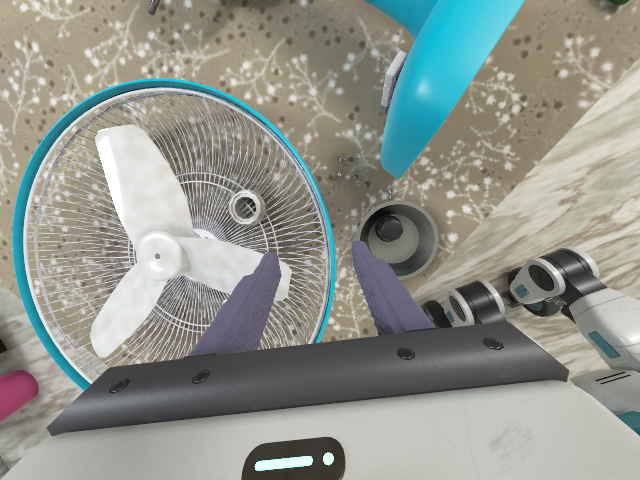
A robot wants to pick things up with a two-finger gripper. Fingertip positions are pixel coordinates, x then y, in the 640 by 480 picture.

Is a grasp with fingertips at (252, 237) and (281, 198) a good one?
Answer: No

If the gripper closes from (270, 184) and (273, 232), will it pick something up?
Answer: No

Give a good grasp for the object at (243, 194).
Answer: [[251, 184], [253, 232]]

